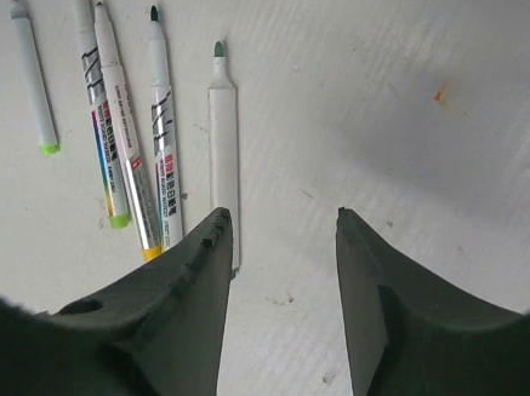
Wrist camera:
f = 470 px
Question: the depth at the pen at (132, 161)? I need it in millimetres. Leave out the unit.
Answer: 233

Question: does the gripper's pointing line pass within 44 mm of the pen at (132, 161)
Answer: no

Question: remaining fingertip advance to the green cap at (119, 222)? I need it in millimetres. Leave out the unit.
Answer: 49

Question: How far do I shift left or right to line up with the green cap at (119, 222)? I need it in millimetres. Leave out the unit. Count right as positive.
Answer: -87

